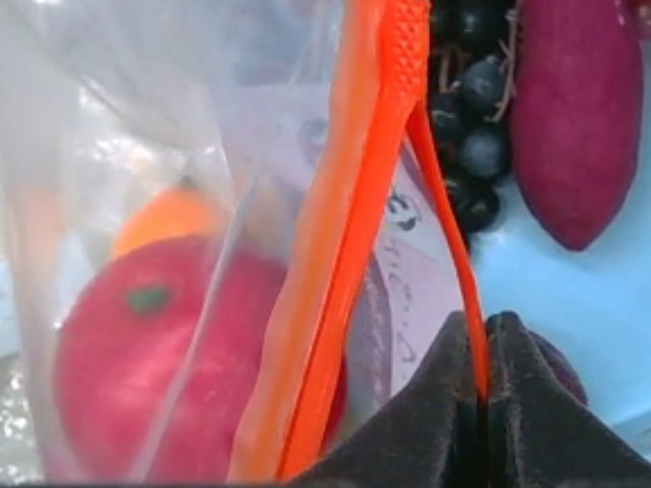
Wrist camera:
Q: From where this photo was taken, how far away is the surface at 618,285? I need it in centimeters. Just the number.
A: 34.0
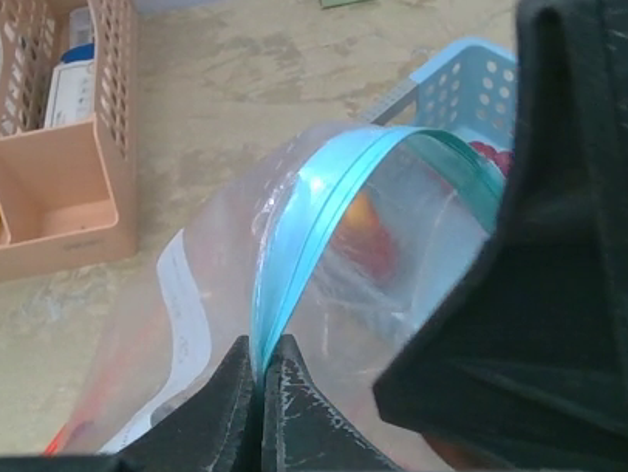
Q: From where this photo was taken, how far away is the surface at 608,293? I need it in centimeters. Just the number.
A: 10.1
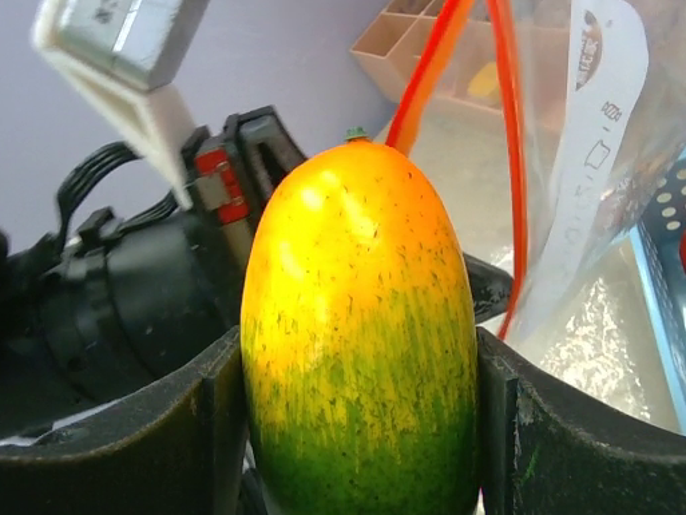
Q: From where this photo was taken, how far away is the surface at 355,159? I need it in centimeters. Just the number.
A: 11.6
